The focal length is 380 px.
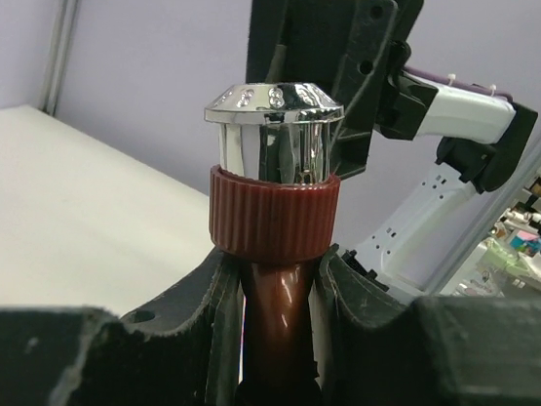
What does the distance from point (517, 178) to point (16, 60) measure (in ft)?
3.439

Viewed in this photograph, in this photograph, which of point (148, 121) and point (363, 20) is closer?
point (363, 20)

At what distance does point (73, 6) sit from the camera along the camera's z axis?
82.2 centimetres

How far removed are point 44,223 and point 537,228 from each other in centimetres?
140.4

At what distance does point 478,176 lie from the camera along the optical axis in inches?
19.93

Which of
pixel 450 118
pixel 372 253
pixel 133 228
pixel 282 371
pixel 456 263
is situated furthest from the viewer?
pixel 456 263

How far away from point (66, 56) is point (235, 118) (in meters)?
0.954

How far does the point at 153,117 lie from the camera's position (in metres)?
0.892

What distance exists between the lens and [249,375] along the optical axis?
0.104 m

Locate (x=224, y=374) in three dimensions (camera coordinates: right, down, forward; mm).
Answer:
(-11, 40, 91)

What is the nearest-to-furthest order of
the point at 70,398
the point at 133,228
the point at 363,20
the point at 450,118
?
the point at 70,398, the point at 363,20, the point at 450,118, the point at 133,228

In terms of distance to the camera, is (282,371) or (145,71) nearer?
(282,371)

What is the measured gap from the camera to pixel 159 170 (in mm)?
937

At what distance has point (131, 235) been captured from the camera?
649mm

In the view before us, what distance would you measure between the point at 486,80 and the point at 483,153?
0.991 ft

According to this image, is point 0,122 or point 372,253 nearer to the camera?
point 372,253

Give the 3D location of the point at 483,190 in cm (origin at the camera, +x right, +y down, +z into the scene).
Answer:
(29.7, -1.7, 51.7)

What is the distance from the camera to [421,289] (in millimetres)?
901

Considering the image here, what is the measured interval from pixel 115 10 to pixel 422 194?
2.414 feet

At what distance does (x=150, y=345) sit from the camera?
4.5cm

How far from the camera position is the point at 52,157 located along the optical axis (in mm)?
740

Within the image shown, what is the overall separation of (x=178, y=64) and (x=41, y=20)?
0.931 ft

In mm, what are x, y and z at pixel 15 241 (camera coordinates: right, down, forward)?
(-351, 53, 536)
